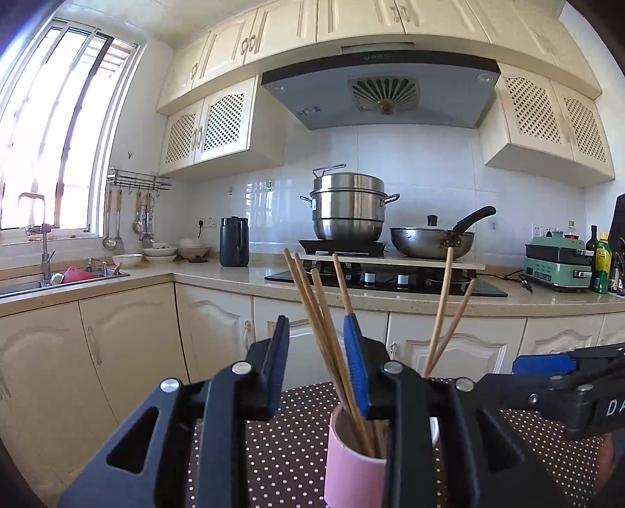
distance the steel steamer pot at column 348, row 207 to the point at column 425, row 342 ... 49.5cm
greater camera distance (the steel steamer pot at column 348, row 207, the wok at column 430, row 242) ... the steel steamer pot
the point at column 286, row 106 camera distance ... 93.3cm
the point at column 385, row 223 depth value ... 113.1cm
